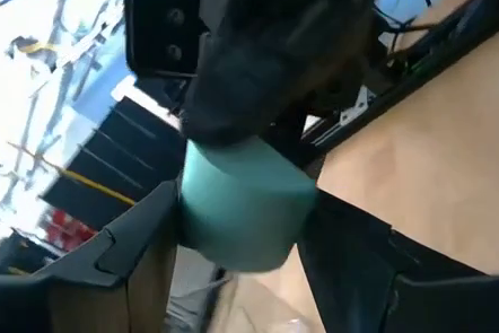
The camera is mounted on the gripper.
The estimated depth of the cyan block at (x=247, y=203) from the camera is 8.2 centimeters.
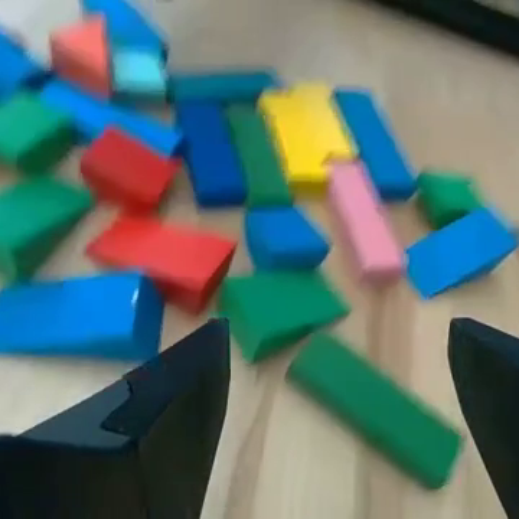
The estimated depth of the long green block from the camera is 18.3 centimeters.
